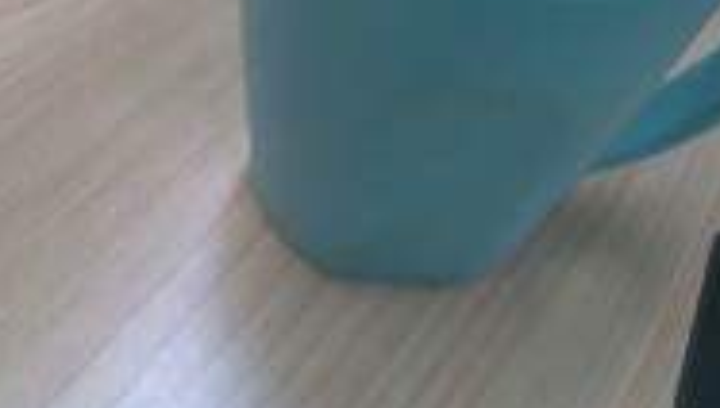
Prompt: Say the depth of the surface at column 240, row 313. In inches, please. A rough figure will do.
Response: 8in

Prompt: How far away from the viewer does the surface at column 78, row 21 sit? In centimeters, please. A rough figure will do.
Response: 24cm

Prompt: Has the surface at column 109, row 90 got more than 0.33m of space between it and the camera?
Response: No

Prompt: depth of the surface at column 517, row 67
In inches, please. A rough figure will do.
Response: 5in

